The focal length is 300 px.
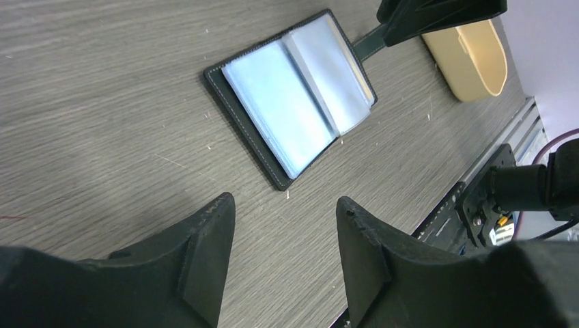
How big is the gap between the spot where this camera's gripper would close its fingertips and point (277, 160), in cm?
7.7

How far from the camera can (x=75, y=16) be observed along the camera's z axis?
16.6 cm

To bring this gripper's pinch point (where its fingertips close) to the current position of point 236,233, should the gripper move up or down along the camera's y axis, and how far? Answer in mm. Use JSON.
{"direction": "down", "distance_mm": 29}

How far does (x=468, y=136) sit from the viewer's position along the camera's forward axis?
0.418 m

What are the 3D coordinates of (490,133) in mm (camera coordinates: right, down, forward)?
(318, -51, 462)

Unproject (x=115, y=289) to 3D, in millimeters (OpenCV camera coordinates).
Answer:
(-29, 21, 49)

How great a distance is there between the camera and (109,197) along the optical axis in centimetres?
16.6

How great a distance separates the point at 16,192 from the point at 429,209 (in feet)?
1.183

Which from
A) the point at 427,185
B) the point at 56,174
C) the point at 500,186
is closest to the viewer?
the point at 56,174

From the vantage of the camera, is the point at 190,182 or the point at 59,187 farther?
the point at 190,182

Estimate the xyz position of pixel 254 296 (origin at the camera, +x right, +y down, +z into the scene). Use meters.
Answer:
(-0.025, 0.092, 0.208)

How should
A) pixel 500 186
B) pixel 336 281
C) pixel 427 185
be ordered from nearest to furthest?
1. pixel 336 281
2. pixel 427 185
3. pixel 500 186

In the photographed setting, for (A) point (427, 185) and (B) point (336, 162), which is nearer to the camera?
(B) point (336, 162)

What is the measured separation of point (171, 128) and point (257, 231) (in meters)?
0.093

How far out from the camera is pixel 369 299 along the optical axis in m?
0.089

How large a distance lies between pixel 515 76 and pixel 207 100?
617 mm

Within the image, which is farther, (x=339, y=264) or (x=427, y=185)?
(x=427, y=185)

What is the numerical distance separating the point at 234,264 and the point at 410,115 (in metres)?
0.260

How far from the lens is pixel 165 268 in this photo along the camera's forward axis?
0.218ft

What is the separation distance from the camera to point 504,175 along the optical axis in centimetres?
40.2

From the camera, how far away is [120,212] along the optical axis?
168 mm

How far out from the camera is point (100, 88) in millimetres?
169

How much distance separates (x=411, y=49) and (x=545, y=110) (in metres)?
0.446

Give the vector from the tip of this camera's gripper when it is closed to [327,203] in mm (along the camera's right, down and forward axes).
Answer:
(35, 15, 106)

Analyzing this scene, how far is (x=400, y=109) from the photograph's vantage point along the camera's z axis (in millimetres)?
332

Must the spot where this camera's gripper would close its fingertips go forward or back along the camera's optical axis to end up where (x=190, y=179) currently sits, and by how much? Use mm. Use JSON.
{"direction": "forward", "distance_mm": 43}
